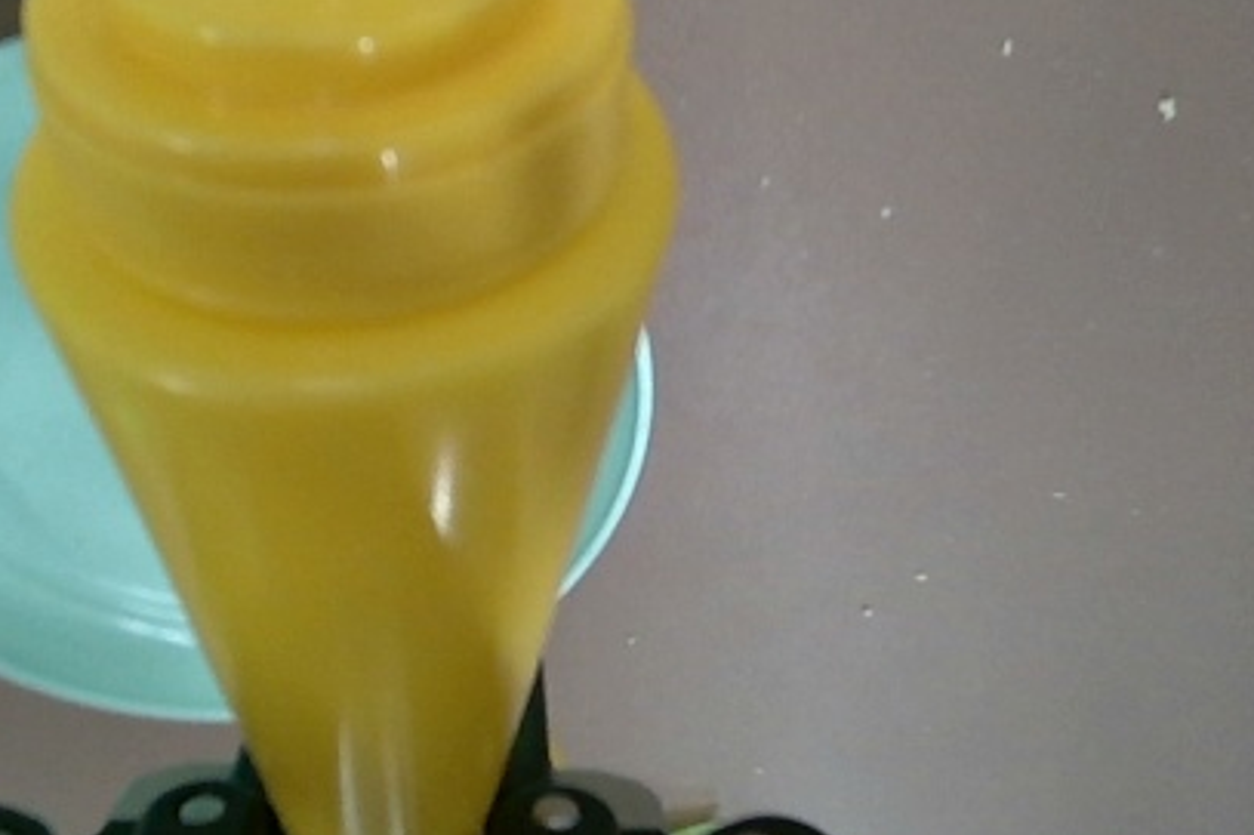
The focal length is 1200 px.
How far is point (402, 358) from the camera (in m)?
0.063
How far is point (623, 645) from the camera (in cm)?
36.5
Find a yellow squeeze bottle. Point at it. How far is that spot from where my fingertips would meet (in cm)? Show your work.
Where the fingertips would meet: pixel (415, 722), depth ≈ 16.4 cm
Yellow squeeze bottle: pixel (346, 183), depth ≈ 5.9 cm
Ahead = object depth - fingertip depth = 5.9 - 16.4 = -10.5 cm
Right of the fingertips ≈ 0.4 cm
Down from the fingertips ≈ -6.5 cm
Distance = sqrt(ahead^2 + right^2 + down^2) = sqrt((-10.5)^2 + 0.4^2 + (-6.5)^2) = 12.4 cm
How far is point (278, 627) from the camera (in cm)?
7.7
